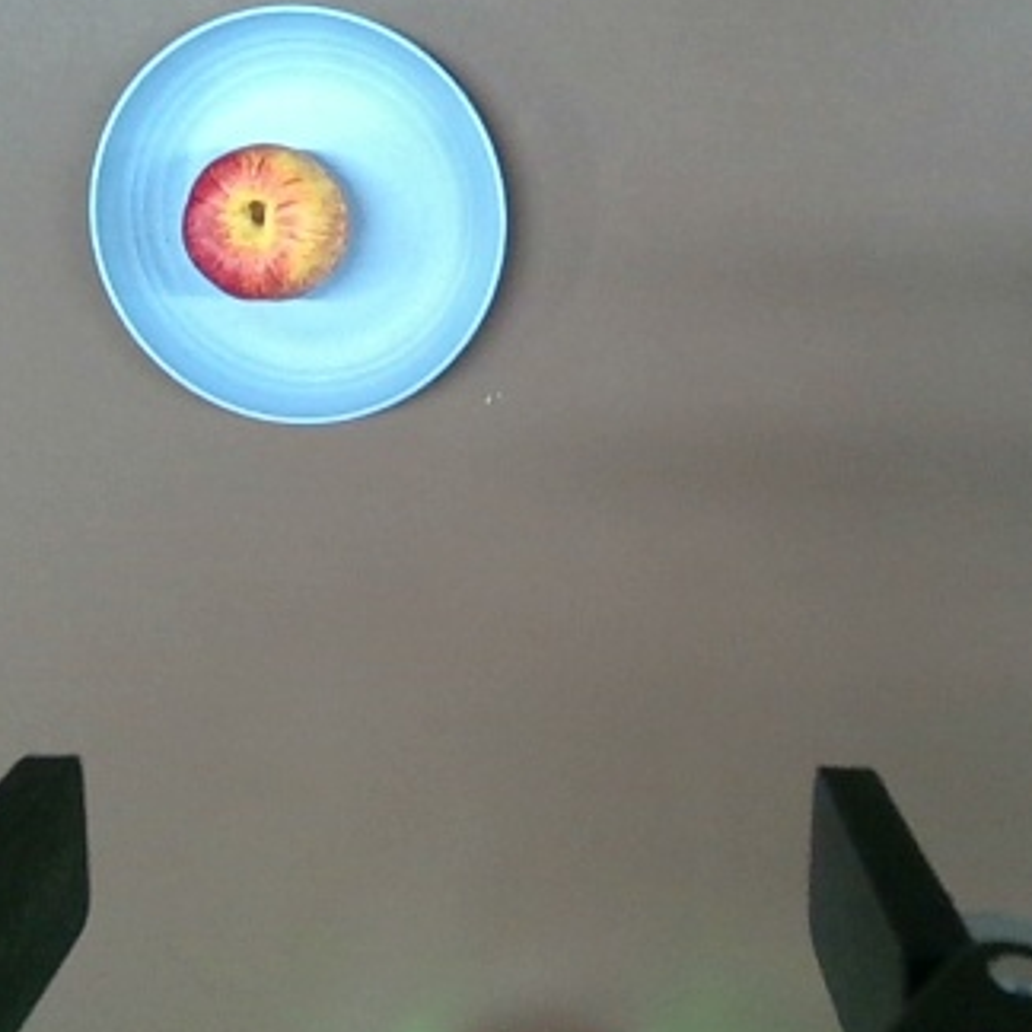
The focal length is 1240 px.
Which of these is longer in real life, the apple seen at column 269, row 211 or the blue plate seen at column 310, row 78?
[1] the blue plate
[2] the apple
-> 1
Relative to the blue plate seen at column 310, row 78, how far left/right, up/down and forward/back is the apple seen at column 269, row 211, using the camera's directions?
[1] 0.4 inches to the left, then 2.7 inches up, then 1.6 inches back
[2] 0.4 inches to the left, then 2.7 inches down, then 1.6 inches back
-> 2
